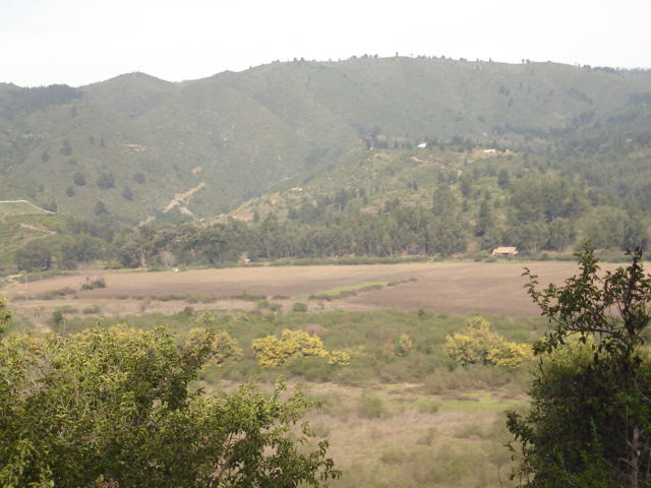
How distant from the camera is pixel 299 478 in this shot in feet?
46.0

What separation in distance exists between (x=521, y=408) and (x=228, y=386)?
22.4 meters

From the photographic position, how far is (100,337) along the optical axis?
14.7 meters

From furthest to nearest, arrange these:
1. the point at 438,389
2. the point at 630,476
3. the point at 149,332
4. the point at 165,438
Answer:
the point at 438,389 > the point at 149,332 > the point at 165,438 > the point at 630,476

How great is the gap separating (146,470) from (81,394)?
2.15 metres

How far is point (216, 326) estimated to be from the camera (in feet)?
222

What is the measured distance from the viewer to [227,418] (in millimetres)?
13852

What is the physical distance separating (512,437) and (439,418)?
551cm

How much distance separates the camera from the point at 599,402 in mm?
12484

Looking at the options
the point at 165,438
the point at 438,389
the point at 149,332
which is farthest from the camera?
the point at 438,389

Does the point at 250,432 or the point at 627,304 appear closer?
the point at 627,304

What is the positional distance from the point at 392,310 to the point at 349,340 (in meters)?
20.5

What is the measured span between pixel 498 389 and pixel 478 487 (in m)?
18.4

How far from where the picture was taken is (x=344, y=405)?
3953 centimetres

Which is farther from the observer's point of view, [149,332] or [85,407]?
[149,332]

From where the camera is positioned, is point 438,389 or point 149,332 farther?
point 438,389

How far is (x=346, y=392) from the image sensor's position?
145 feet

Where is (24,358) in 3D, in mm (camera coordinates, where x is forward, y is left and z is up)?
(12664, 6544, -2491)

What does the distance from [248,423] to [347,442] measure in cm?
2025

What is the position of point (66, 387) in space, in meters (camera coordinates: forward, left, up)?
(11.80, 5.25, -2.92)

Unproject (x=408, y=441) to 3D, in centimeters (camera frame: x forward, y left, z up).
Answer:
(3241, -462, -1102)

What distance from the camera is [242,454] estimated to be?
13.8 meters

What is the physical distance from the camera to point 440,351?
52250mm
